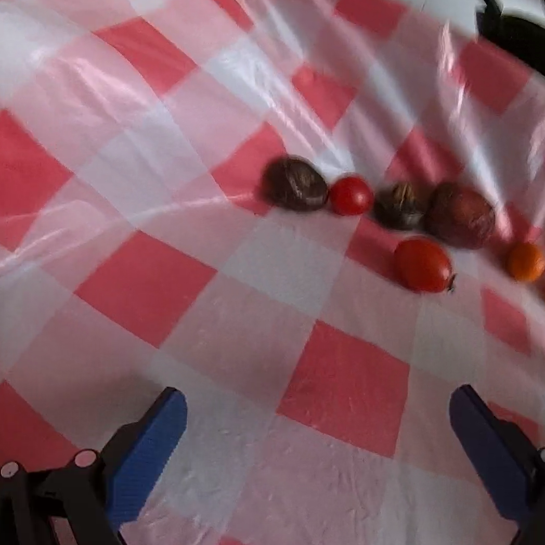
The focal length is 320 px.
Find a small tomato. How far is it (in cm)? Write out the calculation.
Location: (350, 195)
Edges: (351, 174), (351, 216)
Span in the image = 216 - 174 = 42 px
Actual span: about 3.0 cm
Distance from the camera = focal length * actual span / span in the image = 320 * 3.0 / 42 = 22.9 cm
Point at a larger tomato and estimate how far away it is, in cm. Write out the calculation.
Location: (423, 265)
Edges: (415, 237), (429, 292)
Span in the image = sqrt((429 - 415)^2 + (292 - 237)^2) = 57 px
Actual span: about 3.6 cm
Distance from the camera = focal length * actual span / span in the image = 320 * 3.6 / 57 = 20.2 cm
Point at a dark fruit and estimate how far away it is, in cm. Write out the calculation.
Location: (296, 184)
Edges: (262, 174), (328, 194)
Span in the image = sqrt((328 - 262)^2 + (194 - 174)^2) = 69 px
Actual span: about 4.6 cm
Distance from the camera = focal length * actual span / span in the image = 320 * 4.6 / 69 = 21.3 cm
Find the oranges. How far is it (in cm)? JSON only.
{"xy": [526, 261], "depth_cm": 25.1}
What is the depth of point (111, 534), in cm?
4.0
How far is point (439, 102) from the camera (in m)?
0.213
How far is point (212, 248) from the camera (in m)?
0.169
